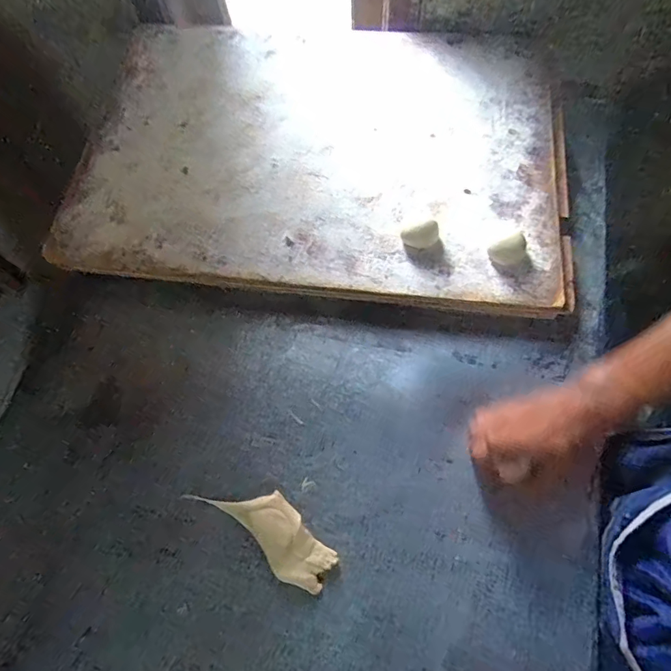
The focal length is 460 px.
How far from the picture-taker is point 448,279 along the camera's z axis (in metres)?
0.51

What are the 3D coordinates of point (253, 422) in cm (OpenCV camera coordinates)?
(-8.8, 9.3, 49.3)

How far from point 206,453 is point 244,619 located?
0.521ft

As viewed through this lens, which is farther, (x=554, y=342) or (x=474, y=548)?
(x=554, y=342)

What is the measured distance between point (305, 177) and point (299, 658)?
1.698 ft

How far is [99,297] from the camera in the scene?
0.57m

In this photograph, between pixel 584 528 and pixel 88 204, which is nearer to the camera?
pixel 584 528

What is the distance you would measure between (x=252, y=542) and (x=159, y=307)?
11.53 inches

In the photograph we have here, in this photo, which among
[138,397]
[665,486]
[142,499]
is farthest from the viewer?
[138,397]

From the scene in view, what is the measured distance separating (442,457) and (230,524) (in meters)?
0.22

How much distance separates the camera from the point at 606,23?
67.3cm

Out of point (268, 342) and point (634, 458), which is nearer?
point (634, 458)

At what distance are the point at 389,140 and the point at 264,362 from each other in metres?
0.33

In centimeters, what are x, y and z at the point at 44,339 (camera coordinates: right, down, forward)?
(-35.8, 0.5, 56.5)

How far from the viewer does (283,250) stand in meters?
0.54

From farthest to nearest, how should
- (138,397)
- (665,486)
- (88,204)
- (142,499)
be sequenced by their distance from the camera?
(88,204) > (138,397) > (142,499) > (665,486)

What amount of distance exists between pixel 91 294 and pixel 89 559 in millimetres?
303

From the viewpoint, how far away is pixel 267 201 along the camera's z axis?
0.57 m

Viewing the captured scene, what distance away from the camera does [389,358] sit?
0.51 m

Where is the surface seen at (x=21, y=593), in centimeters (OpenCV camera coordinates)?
(-29.5, 24.2, 43.1)

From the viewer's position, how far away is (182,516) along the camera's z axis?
0.46 meters

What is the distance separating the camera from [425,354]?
0.51 m

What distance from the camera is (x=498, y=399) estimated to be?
0.49 metres
